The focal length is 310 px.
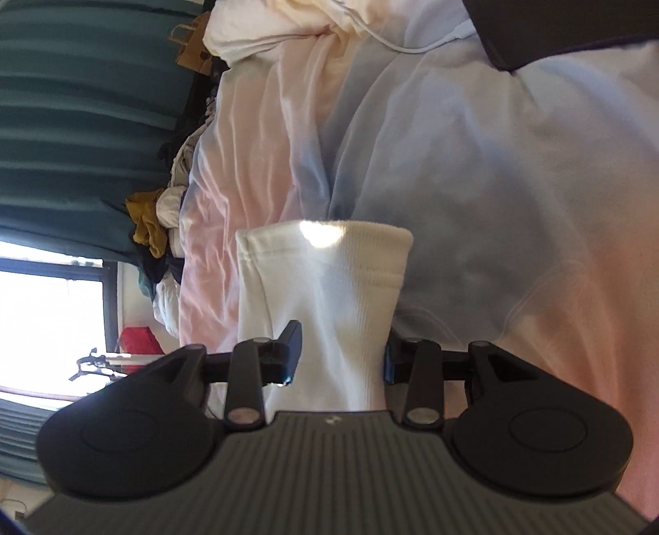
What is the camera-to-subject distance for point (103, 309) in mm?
1354

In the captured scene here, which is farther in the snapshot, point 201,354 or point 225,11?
point 225,11

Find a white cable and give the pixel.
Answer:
(412, 51)

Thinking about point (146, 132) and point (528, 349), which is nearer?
point (528, 349)

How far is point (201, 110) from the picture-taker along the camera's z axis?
1234 mm

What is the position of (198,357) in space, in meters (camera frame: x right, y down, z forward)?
(-0.041, 0.030, 0.082)

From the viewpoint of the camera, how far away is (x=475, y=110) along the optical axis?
0.142 meters

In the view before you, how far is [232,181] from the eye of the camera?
33.7 centimetres

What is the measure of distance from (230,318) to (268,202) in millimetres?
158

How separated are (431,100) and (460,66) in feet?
0.106

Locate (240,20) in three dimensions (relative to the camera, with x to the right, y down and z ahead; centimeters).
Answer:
(-14.3, -35.3, 34.0)

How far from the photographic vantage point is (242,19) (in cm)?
33.4

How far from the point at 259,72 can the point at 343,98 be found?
0.241 m

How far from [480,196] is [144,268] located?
1275mm

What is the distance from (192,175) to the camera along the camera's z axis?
1.563 feet

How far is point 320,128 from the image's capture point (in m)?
0.234

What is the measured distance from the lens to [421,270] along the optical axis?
0.543 ft

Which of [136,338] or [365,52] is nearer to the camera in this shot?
[365,52]
